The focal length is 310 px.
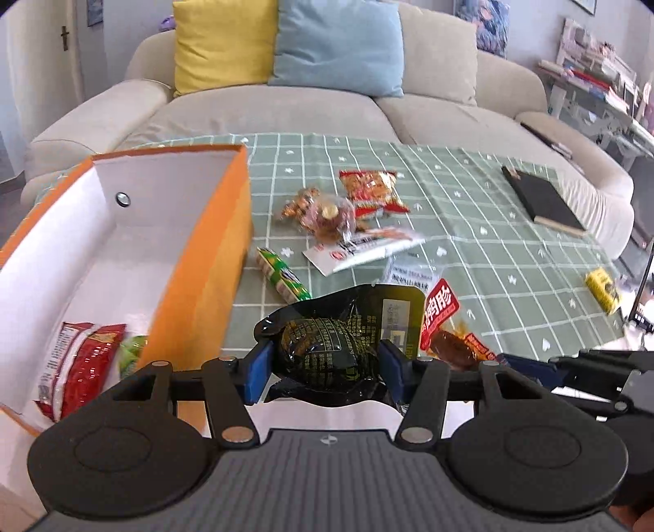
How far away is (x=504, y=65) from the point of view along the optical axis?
991 millimetres

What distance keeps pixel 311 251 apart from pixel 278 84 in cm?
80.3

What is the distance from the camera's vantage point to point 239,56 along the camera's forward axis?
0.825 m

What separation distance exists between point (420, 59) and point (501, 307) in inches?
39.01

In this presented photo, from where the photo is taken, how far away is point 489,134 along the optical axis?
73.7cm

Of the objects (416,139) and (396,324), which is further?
(416,139)

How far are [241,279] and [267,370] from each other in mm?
203

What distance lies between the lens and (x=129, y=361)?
18.7 centimetres

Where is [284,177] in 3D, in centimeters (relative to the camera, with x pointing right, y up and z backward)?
(-6.9, 15.2, -46.6)

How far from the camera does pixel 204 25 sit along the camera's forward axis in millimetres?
732

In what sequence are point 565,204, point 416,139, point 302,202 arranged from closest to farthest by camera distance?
point 302,202 < point 565,204 < point 416,139

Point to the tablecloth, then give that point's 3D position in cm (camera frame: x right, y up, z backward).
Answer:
(470,254), at (18.8, 2.5, -37.2)

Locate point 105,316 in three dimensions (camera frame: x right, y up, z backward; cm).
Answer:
(-23.6, -4.5, -25.8)

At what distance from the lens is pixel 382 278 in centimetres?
32.3

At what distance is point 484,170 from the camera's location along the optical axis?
1.876 ft

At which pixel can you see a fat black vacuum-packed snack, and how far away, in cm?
[327,348], 14.0 cm

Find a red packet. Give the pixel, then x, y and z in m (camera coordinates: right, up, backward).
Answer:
(78,364), at (-0.222, -0.081, -0.193)

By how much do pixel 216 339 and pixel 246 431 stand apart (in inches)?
7.65

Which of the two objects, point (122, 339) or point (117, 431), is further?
point (122, 339)

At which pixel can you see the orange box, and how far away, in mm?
(213, 262), 218 mm

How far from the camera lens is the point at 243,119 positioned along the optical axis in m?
0.630
